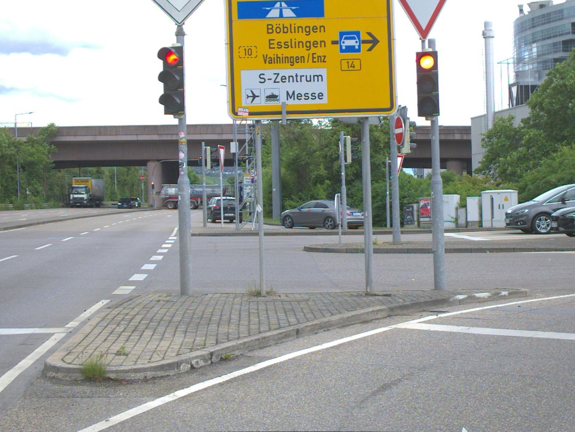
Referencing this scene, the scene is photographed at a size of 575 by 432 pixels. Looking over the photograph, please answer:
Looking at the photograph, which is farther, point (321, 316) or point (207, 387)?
point (321, 316)

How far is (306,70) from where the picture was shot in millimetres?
16324

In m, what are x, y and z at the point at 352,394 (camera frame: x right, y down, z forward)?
(0.49, 1.33, 9.30)

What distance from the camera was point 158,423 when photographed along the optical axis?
8.18m

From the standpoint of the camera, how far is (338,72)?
1629 cm

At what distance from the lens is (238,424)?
8264 mm

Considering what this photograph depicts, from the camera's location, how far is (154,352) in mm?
10655

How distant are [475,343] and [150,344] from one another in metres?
3.18

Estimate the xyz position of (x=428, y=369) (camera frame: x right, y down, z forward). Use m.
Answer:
(1.21, 1.30, 10.55)

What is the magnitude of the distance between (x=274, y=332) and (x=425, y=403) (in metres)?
3.34

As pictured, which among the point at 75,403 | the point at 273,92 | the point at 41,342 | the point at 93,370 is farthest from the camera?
the point at 273,92

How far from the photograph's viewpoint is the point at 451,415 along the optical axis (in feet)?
27.6

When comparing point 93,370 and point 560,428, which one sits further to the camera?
point 93,370

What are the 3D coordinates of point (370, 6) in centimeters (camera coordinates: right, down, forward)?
(110, -275, 1632)

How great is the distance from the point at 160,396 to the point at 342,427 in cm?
163

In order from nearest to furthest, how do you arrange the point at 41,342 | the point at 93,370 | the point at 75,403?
1. the point at 75,403
2. the point at 93,370
3. the point at 41,342

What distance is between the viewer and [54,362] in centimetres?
1095

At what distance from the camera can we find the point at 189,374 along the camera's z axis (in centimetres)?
991

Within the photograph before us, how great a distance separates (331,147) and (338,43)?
5003cm

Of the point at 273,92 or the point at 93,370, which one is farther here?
the point at 273,92

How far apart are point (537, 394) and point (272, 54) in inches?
317

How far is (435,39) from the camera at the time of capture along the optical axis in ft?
56.3

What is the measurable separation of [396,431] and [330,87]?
893cm
